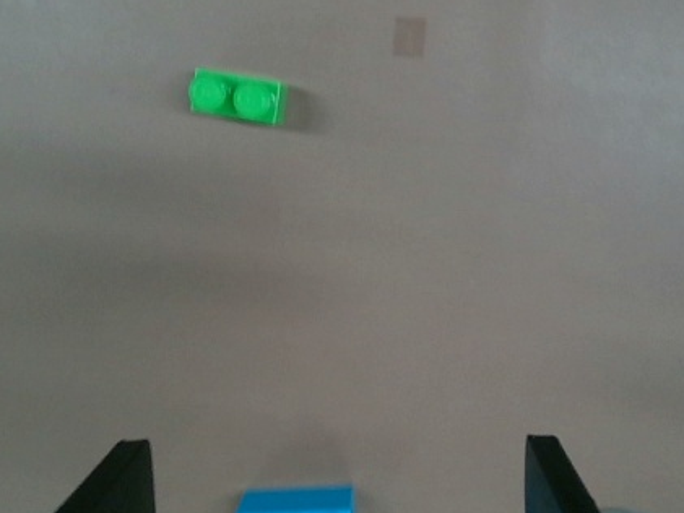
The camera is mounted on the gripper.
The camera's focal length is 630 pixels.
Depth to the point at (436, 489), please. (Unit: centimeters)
About 55.0 cm.
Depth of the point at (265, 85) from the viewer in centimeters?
About 44.1 cm.
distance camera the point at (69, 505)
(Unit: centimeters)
About 12.5 cm.
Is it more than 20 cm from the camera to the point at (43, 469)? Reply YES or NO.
YES.
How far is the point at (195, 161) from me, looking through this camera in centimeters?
About 50.1 cm.
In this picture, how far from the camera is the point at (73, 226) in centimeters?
About 51.9 cm.
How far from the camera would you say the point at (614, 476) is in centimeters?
About 53.6 cm.
